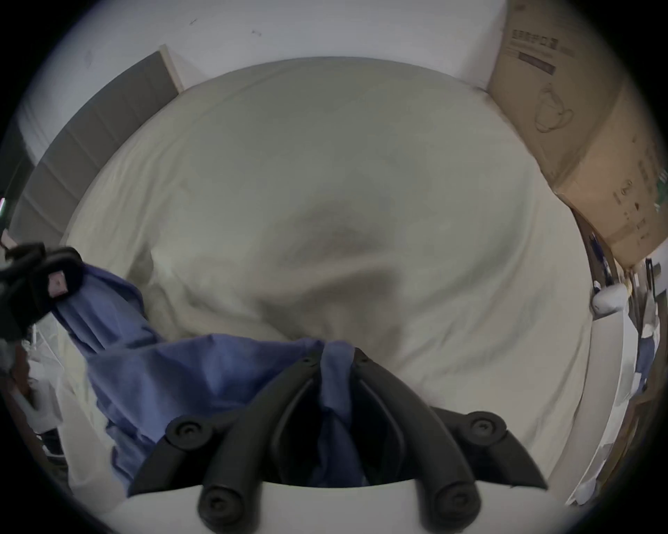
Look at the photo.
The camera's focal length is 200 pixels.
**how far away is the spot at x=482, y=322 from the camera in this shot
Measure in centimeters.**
Roughly 11.8 cm

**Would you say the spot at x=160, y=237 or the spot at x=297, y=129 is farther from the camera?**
The spot at x=297, y=129

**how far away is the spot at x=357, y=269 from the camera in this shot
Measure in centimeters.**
Roughly 14.2 cm

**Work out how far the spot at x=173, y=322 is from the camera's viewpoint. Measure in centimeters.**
Roughly 13.3 cm

